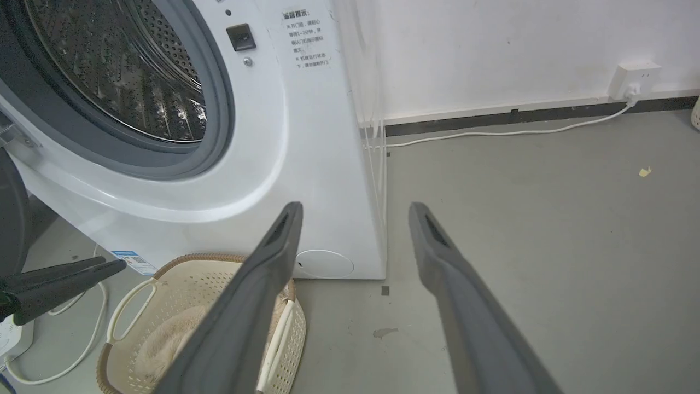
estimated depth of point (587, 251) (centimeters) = 51.7
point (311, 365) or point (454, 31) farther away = point (454, 31)
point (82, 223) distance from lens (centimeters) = 51.1
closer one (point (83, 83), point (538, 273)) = point (83, 83)
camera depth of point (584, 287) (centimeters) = 47.5
